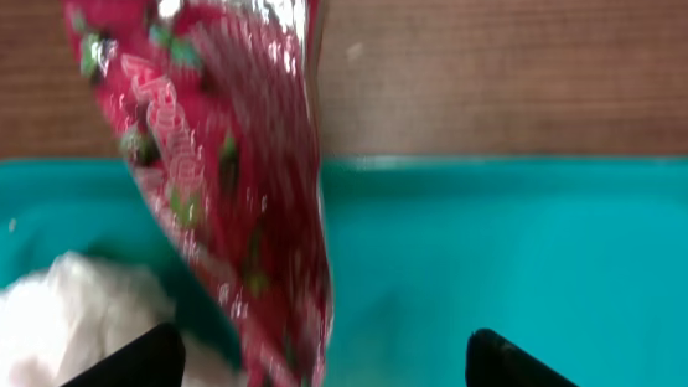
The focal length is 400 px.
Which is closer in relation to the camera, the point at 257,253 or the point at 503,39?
the point at 257,253

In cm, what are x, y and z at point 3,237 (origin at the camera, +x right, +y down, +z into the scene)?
(-11.6, 1.5, 13.0)

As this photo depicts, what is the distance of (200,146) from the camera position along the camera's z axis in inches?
3.95

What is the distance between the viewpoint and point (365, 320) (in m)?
0.14

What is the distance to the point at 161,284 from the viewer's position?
0.14 m

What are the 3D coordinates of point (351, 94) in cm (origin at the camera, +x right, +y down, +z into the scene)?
(0.2, -3.4, 14.2)

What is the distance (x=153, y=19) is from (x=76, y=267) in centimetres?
7.2

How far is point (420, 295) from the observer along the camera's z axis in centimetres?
14.6

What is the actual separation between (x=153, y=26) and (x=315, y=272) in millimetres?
75

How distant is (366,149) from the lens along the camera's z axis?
0.14m

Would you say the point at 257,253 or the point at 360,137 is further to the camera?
the point at 360,137

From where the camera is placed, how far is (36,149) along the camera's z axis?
135 mm

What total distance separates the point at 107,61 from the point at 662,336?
0.677ft

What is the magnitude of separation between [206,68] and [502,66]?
0.10m

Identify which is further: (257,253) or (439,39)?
(439,39)

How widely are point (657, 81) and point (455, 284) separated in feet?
0.34

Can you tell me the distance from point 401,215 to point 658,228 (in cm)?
9.6

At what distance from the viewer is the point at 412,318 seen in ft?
0.48

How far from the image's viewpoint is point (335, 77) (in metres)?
0.14

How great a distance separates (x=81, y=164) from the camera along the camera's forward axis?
12.3 cm

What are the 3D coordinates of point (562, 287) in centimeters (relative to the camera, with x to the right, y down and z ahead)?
(8.0, 3.5, 15.0)
